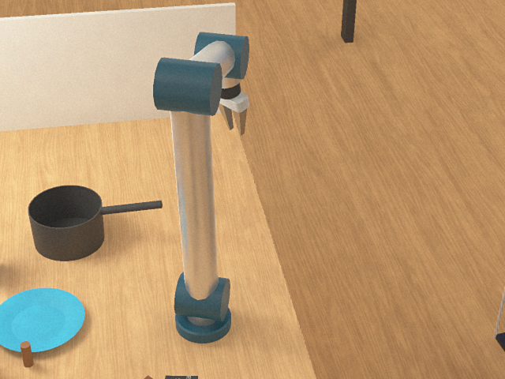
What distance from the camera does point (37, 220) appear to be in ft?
8.395

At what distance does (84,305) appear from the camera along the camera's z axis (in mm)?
2338

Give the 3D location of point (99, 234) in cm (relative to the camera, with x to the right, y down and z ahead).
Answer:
(-41.9, 12.5, 251.1)

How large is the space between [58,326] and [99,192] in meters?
0.579

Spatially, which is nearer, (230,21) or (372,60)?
(230,21)

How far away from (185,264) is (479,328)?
150.3 cm

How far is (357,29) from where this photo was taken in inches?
205.04

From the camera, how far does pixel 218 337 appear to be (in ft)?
7.328

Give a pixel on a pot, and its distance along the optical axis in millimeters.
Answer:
(71, 213), 2626 millimeters

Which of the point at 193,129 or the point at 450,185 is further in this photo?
the point at 450,185

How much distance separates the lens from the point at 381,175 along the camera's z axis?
13.167ft

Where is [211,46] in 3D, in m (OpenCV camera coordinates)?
(-0.093, -0.325, 2.088)

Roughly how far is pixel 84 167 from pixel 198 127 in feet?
3.556

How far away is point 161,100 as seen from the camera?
5.900ft

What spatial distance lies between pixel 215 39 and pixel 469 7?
143.03 inches

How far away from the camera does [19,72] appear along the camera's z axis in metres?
2.910

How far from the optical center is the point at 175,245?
99.99 inches
